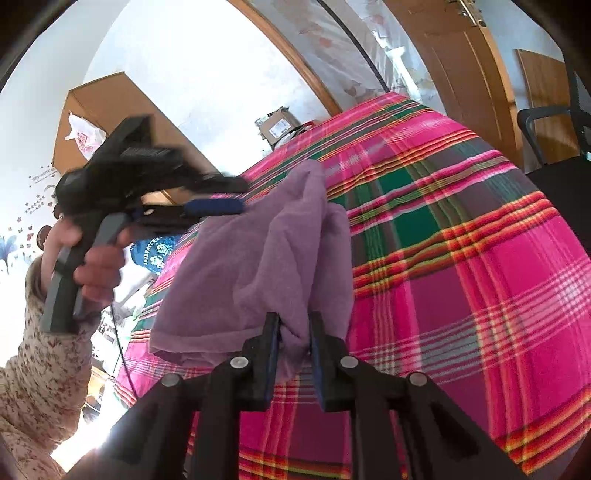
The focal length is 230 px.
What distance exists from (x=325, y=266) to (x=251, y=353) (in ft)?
0.285

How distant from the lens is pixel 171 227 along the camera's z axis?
18.8 cm

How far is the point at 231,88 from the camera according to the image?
1127 mm

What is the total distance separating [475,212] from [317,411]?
17.2 centimetres

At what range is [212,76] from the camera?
1.058 metres

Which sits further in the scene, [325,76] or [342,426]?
[325,76]

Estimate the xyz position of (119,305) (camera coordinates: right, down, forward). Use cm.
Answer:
(-137.1, 36.5, 135.6)

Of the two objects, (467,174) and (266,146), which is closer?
(467,174)

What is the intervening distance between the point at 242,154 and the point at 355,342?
165.2cm

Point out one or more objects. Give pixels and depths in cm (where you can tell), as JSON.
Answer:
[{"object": "blue bag", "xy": [155, 251], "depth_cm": 90.9}, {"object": "cardboard box", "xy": [281, 126], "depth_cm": 119.7}, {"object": "purple cloth", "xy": [259, 251]}]

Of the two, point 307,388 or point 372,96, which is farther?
point 372,96

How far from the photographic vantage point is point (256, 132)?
136.6 centimetres

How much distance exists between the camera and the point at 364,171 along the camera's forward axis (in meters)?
0.250

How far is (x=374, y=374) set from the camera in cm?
6.3

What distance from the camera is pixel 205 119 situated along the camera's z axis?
4.287ft

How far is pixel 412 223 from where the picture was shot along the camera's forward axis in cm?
15.8

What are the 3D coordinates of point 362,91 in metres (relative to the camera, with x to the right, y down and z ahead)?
(0.486, -1.200, 1.254)

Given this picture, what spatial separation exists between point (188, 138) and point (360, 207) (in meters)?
1.732
